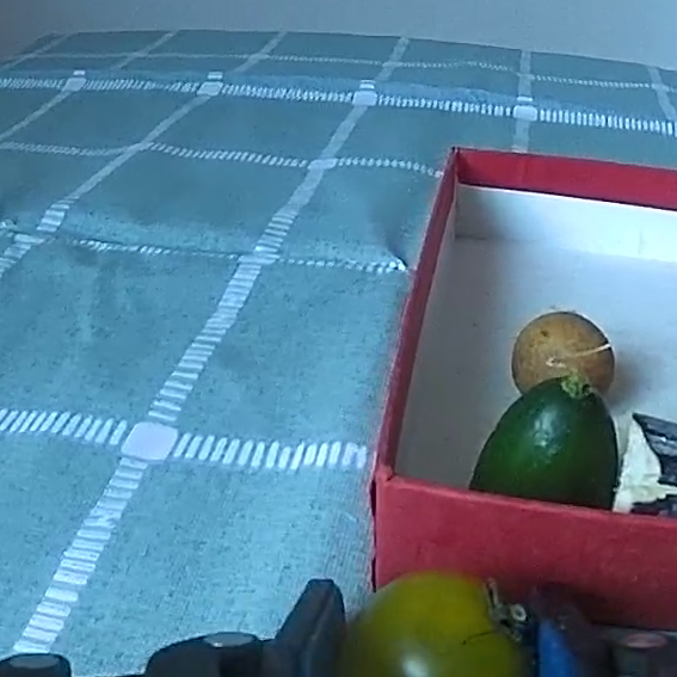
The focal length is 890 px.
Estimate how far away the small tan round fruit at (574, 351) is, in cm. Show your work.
True span ≈ 2.6 cm
Edges: (512, 351), (613, 352)
Span in the image = √((613 − 512)² + (352 − 351)²) = 101 px
Distance from the camera = focal length × true span / span in the image = 890 × 2.6 / 101 = 22.9 cm
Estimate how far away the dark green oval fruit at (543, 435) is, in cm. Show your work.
True span ≈ 2.6 cm
Edges: (493, 428), (616, 445)
Span in the image = √((616 − 493)² + (445 − 428)²) = 124 px
Distance from the camera = focal length × true span / span in the image = 890 × 2.6 / 124 = 18.7 cm
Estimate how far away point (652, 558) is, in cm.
15.7
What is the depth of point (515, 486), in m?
0.178
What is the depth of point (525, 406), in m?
0.181
